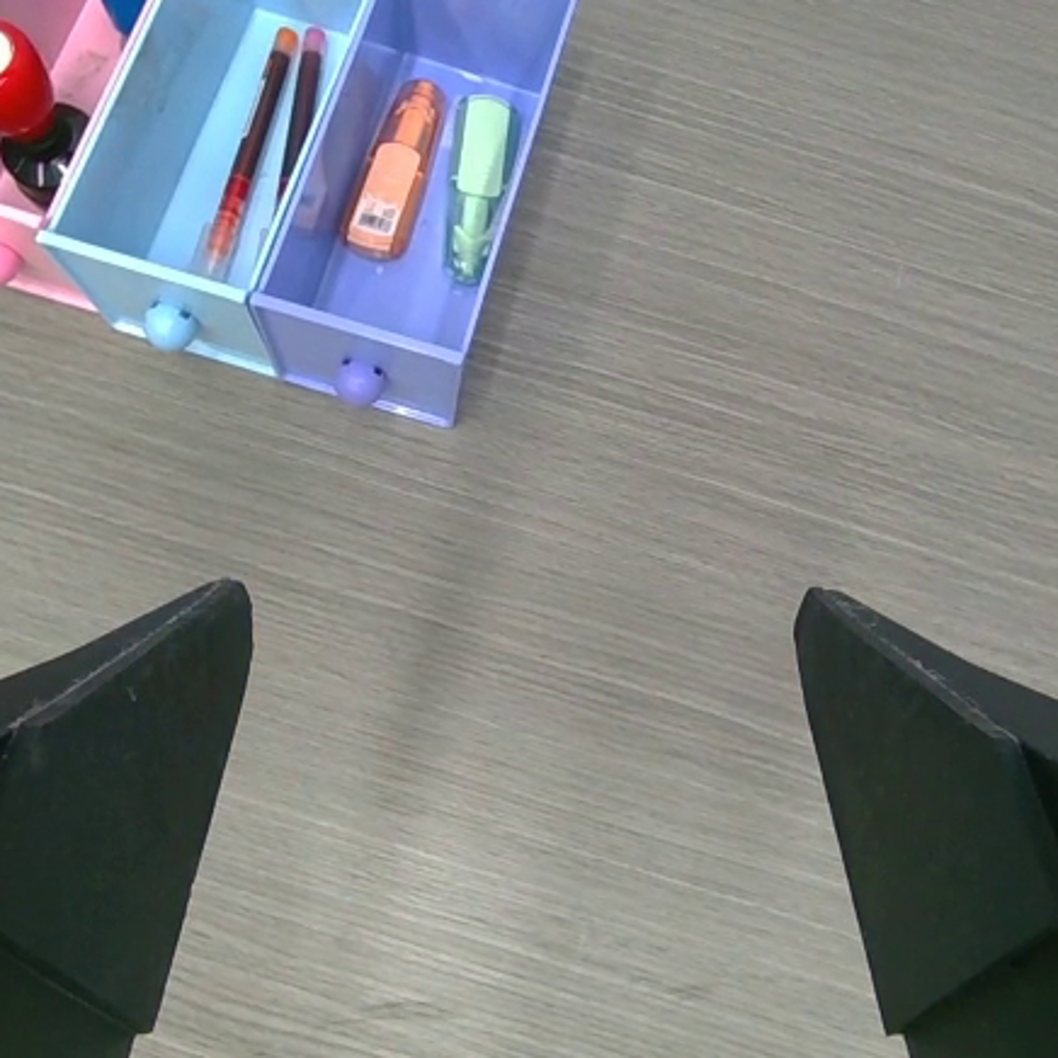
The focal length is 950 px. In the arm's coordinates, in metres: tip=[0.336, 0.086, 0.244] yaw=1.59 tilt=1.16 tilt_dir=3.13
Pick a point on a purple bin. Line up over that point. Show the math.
Purple bin: at (423, 389)
Spot straight below the gripper: (488, 709)
Error right in the picture ≈ -0.028 m
Error up in the picture ≈ 0.115 m
Picture right, in the arm's axes = (cos(yaw), sin(yaw)) = (cos(1.59), sin(1.59)) = (-0.019, 1.000)
Picture up, in the arm's axes = (-sin(yaw), cos(yaw)) = (-1.000, -0.019)
Move = error right × picture right + error up × picture up = -0.028 × (-0.019, 1.000) + 0.115 × (-1.000, -0.019) = (-0.114, -0.030) m
New position = tip + move = (0.336, 0.086) + (-0.114, -0.030) = (0.222, 0.056) m
Distance to move = √((-0.114)² + (-0.030)²) = 0.118 m
Lined up to begin with (within 0.02 m)? 0.118 ≥ 0.02, so no
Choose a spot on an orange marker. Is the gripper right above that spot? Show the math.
Orange marker: at (391, 171)
Spot straight below the gripper: (488, 709)
Error right in the picture ≈ -0.045 m
Error up in the picture ≈ 0.217 m
Picture right, in the arm's axes = (cos(yaw), sin(yaw)) = (cos(1.59), sin(1.59)) = (-0.019, 1.000)
Picture up, in the arm's axes = (-sin(yaw), cos(yaw)) = (-1.000, -0.019)
Move = error right × picture right + error up × picture up = -0.045 × (-0.019, 1.000) + 0.217 × (-1.000, -0.019) = (-0.216, -0.049) m
New position = tip + move = (0.336, 0.086) + (-0.216, -0.049) = (0.120, 0.037) m
Distance to move = √((-0.216)² + (-0.049)²) = 0.221 m
Lined up (within 0.02 m)? 0.221 ≥ 0.02, so no
